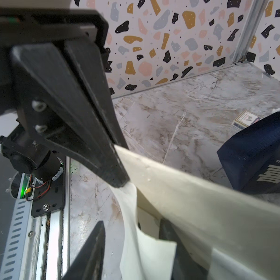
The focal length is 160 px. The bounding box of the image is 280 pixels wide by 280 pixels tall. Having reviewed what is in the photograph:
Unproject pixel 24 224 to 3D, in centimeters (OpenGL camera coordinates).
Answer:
(-24.9, -17.0, -32.6)

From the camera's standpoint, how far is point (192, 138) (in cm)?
43.4

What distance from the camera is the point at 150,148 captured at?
42.5 centimetres

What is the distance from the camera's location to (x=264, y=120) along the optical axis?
261 millimetres

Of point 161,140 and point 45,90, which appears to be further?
point 161,140

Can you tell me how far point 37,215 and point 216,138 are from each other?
46.6 centimetres

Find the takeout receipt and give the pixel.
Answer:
(146, 251)

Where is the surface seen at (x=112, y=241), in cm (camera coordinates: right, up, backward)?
(-5.4, -18.2, -29.9)

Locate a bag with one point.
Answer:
[239,218]

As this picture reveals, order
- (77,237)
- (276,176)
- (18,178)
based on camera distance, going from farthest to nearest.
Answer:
(18,178)
(77,237)
(276,176)

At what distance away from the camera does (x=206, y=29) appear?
1.924 ft

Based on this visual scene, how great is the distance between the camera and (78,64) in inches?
3.12

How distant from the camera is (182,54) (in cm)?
62.6

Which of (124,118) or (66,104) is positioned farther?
(124,118)

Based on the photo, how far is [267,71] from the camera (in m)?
0.61

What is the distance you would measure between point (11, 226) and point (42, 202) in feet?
0.24

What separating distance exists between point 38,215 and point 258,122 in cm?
45.9

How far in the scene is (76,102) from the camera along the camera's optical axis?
7.8cm

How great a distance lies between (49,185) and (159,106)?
38.2cm
